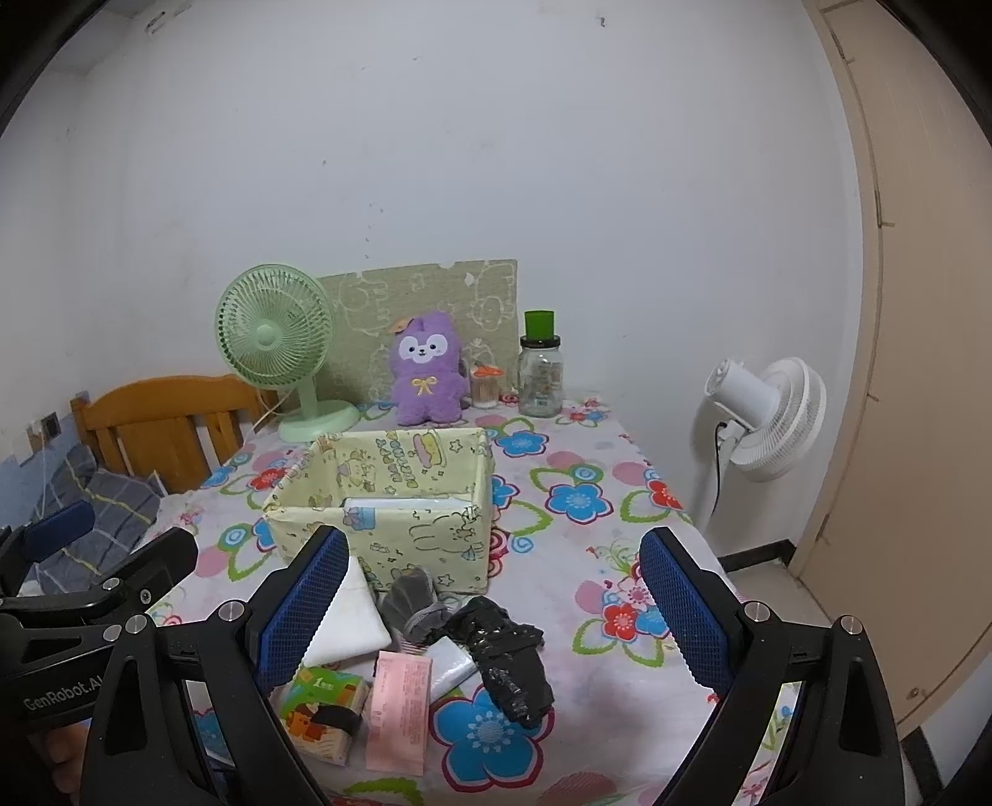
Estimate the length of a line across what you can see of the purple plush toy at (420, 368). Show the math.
Physical size ≈ 12.2 cm
Endpoints: (392, 370), (458, 366)
Size in pixels = √((458 − 392)² + (370 − 366)²) = 66 px
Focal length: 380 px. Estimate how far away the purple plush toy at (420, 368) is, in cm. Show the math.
Distance = focal length × physical size ÷ size in pixels = 380 × 12.2 ÷ 66 = 70.2 cm
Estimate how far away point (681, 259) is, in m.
0.703
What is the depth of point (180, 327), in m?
0.690
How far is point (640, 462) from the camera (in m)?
0.515
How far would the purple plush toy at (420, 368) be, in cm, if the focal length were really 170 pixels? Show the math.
Distance = focal length × physical size ÷ size in pixels = 170 × 12.2 ÷ 66 = 31.4 cm
